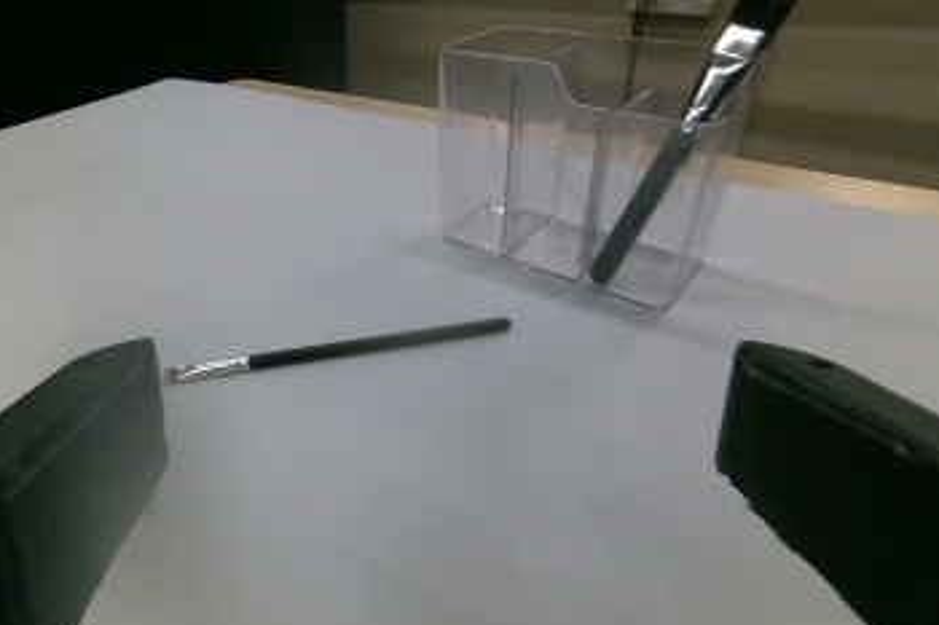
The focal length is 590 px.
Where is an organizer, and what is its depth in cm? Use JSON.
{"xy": [564, 100], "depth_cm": 24.1}
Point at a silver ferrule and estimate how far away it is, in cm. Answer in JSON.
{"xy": [205, 368], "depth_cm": 24.6}
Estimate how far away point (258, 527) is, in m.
0.186
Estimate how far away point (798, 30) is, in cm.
114.7
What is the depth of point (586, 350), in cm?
24.4
